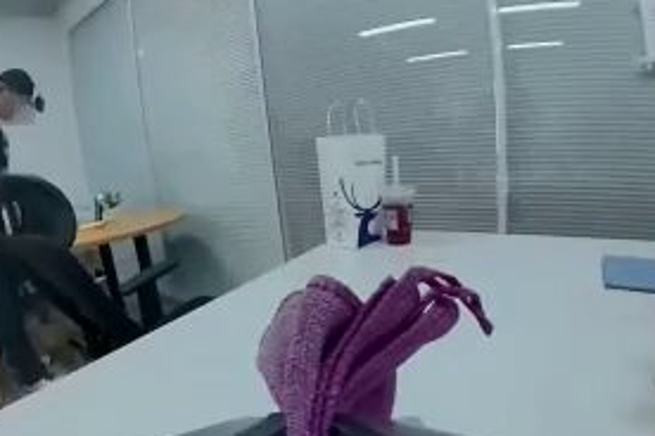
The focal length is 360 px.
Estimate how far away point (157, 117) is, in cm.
231.1
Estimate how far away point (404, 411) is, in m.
0.327
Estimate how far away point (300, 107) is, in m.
1.707
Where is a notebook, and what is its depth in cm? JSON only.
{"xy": [625, 273], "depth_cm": 52.7}
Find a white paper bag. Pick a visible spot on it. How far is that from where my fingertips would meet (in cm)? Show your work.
Where the fingertips would meet: pixel (288, 416), depth: about 10.7 cm
White paper bag: pixel (350, 159), depth: about 85.6 cm
Ahead = object depth - fingertip depth = 85.6 - 10.7 = 74.9 cm
Right of the fingertips: about 10.2 cm
Down from the fingertips: about -26.7 cm
Distance = sqrt(ahead^2 + right^2 + down^2) = sqrt(74.9^2 + 10.2^2 + (-26.7)^2) = 80.2 cm
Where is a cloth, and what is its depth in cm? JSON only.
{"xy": [335, 349], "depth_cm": 11.0}
